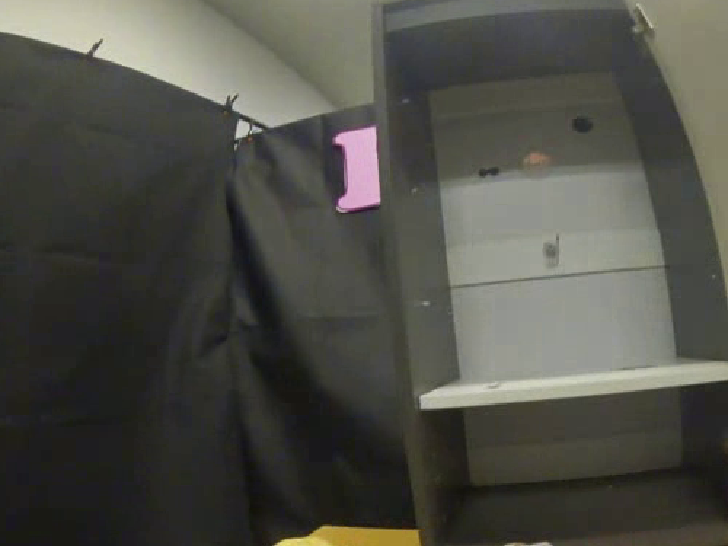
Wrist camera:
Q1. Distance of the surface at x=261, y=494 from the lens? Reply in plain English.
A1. The distance from the camera to the surface at x=261, y=494 comes out to 100.0 centimeters.

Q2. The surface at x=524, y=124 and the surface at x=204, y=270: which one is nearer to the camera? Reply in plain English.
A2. Checking the surface at x=524, y=124 against the surface at x=204, y=270, the one with less depth is the surface at x=524, y=124.

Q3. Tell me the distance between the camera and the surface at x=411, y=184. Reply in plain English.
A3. The surface at x=411, y=184 sits 59.7 centimeters from the camera.

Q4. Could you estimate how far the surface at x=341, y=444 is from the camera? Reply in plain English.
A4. In camera coordinates, the surface at x=341, y=444 has a depth of 97.9 centimeters.

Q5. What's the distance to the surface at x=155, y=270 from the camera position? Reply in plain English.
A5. The camera depth at the surface at x=155, y=270 is 107.4 centimeters.

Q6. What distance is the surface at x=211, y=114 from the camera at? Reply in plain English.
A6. The estimated depth of the surface at x=211, y=114 from the camera is 140.1 centimeters.

